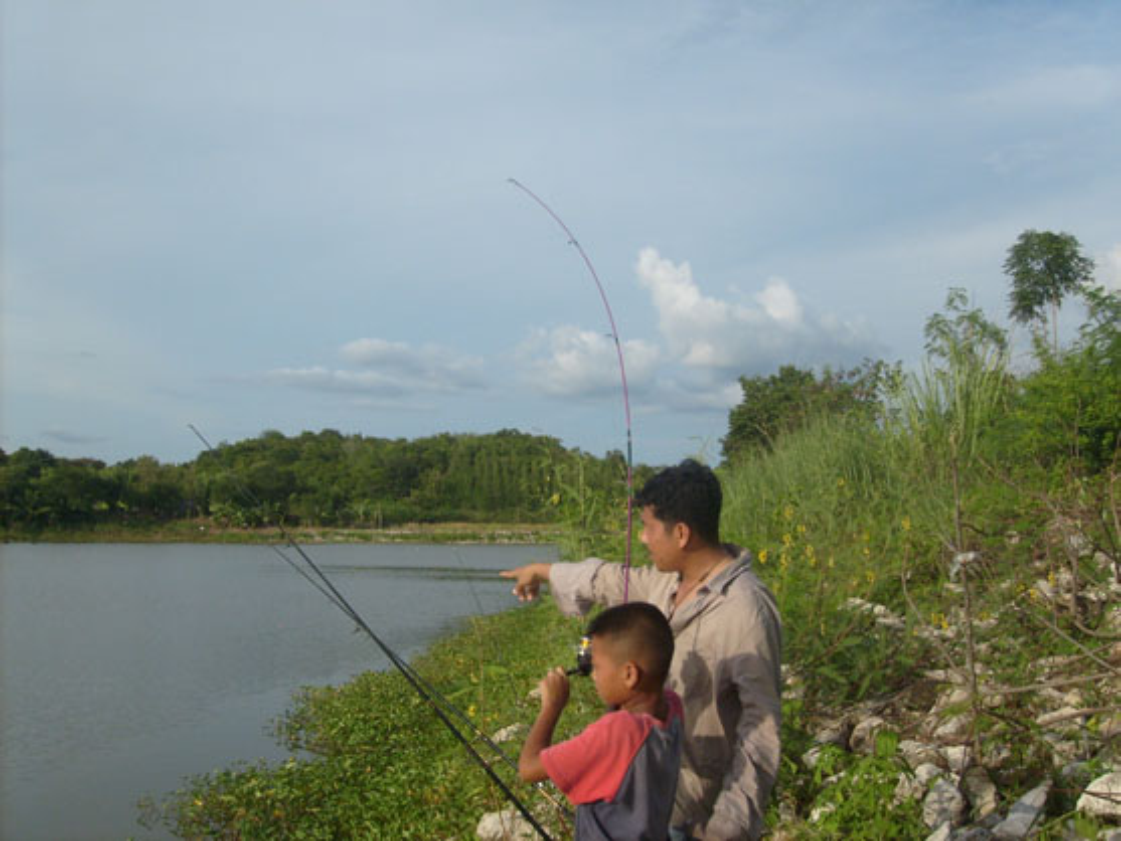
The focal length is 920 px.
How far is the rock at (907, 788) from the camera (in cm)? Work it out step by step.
Edges: (893, 789), (926, 789)
Real span ~ 12.1 cm
Apparent span = 926 - 893 = 33 px
Depth = focal length * real span / apparent span = 920 * 12.1 / 33 = 337.3 cm
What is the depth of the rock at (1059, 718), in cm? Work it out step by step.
Edges: (1035, 721), (1088, 708)
Real span ~ 21.5 cm
Apparent span = sqrt((1088 - 1035)**2 + (721 - 708)**2) = 55 px
Depth = focal length * real span / apparent span = 920 * 21.5 / 55 = 359.6 cm
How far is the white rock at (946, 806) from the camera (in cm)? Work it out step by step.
Edges: (939, 778), (939, 826)
Real span ~ 17.3 cm
Apparent span = 826 - 778 = 48 px
Depth = focal length * real span / apparent span = 920 * 17.3 / 48 = 331.6 cm
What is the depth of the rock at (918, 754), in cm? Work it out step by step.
Edges: (899, 753), (937, 753)
Real span ~ 15.1 cm
Apparent span = 937 - 899 = 38 px
Depth = focal length * real span / apparent span = 920 * 15.1 / 38 = 365.6 cm
